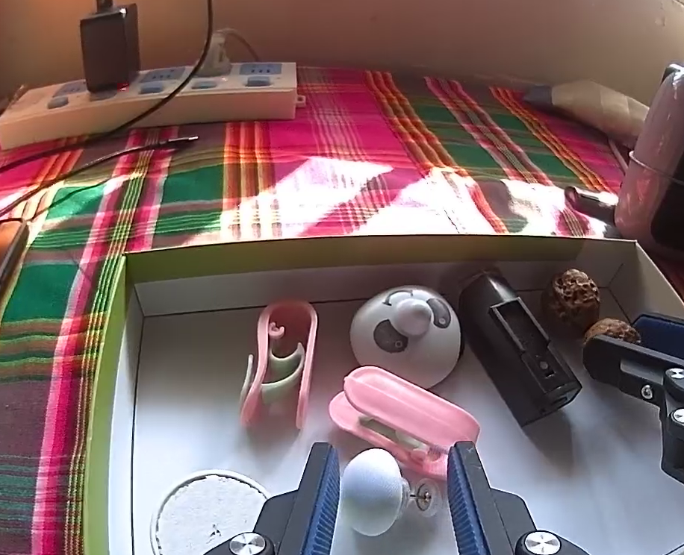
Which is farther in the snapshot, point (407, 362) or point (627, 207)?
point (627, 207)

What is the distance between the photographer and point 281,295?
0.613 ft

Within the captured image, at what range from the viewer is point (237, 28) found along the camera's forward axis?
1.375 feet

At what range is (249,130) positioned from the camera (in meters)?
0.314

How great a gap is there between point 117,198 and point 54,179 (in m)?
0.070

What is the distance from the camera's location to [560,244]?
0.197m

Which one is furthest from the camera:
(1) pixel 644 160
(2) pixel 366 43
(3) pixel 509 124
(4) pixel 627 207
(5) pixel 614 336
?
(2) pixel 366 43

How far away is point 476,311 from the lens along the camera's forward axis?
0.580ft

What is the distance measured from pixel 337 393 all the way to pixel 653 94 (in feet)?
1.998

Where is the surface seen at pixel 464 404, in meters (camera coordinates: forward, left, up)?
(0.164, -0.046, -0.048)

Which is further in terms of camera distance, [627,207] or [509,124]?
[509,124]

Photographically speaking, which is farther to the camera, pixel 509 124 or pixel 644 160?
pixel 509 124

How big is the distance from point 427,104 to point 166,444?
358 millimetres

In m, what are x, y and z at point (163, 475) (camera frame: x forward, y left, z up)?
(0.133, 0.061, -0.063)

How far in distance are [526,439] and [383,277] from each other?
0.087 m

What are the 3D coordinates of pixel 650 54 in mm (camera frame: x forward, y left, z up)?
(449, -384, 309)

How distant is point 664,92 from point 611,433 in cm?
20.4

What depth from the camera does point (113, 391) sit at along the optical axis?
0.433 feet

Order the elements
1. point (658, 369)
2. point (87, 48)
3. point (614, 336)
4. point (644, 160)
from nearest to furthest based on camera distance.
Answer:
point (658, 369), point (614, 336), point (644, 160), point (87, 48)

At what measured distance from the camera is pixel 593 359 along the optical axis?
0.160 m

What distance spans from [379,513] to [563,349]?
0.125 m

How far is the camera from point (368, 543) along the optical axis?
12.4 cm

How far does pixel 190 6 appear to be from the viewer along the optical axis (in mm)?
394
